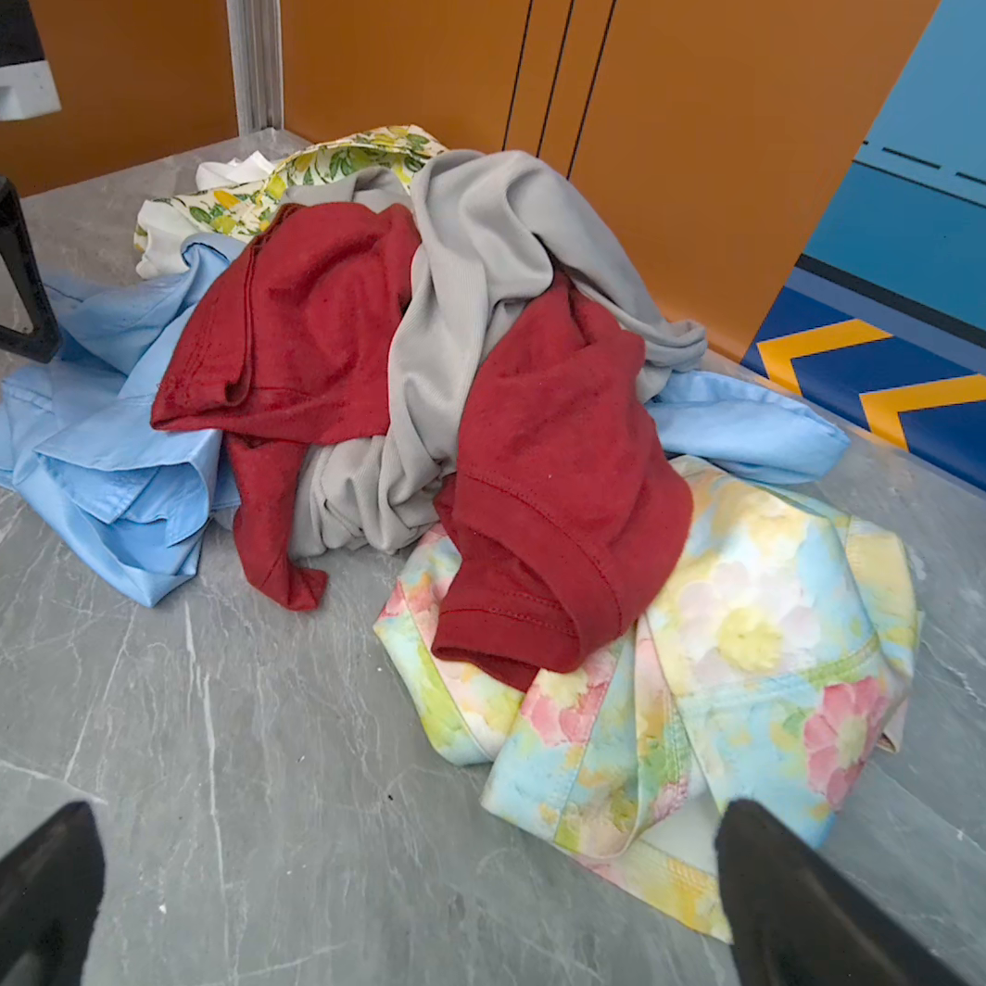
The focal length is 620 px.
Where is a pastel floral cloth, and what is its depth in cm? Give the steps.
Location: (747, 695)
Opposite edges: (546, 839), (750, 482)
Apparent size = sqrt((750 - 546)^2 + (839 - 482)^2) = 411 px
Physical size ≈ 15.5 cm
Distance = focal length * physical size / apparent size = 620 * 15.5 / 411 = 23.4 cm
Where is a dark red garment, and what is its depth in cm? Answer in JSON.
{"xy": [277, 367], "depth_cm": 29.9}
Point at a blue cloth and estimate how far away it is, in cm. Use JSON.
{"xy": [722, 417], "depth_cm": 32.6}
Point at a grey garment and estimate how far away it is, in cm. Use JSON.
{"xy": [506, 221], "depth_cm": 26.8}
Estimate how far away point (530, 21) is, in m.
0.526
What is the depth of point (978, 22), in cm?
36.1
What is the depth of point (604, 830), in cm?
24.3
